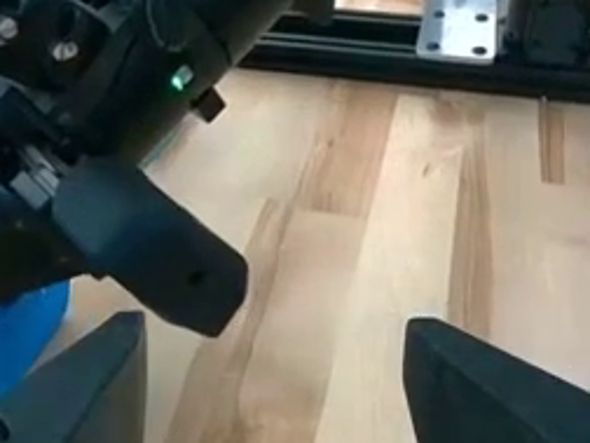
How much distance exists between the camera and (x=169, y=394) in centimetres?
31.4

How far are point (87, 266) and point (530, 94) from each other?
348mm

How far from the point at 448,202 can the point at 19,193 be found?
9.78 inches

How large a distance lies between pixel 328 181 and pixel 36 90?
0.22 metres

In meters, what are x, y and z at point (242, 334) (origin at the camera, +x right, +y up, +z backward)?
(-0.025, -0.050, -0.342)

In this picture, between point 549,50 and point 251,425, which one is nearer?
point 251,425

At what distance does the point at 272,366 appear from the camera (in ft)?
1.07

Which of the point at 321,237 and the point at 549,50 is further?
the point at 549,50

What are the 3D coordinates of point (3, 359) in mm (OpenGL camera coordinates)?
(-114, -54, -285)

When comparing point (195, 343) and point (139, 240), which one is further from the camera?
point (195, 343)

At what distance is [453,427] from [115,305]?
282 millimetres

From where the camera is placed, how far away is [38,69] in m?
0.23

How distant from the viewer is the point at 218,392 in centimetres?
31.6

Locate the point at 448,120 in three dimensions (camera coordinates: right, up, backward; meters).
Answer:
(0.094, 0.063, -0.489)

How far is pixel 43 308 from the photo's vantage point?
0.31 m

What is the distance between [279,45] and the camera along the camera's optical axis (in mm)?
532

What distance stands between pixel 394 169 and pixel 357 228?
0.191 ft

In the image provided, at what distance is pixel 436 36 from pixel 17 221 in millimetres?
358

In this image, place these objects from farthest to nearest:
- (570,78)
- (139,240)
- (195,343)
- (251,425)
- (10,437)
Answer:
(570,78) > (195,343) > (251,425) > (139,240) > (10,437)

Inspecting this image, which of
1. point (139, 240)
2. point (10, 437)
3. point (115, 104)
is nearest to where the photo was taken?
point (10, 437)

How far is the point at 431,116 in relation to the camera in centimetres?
49.2

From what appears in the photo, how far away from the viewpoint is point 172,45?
254 millimetres

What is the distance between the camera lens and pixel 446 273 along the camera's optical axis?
14.91 inches
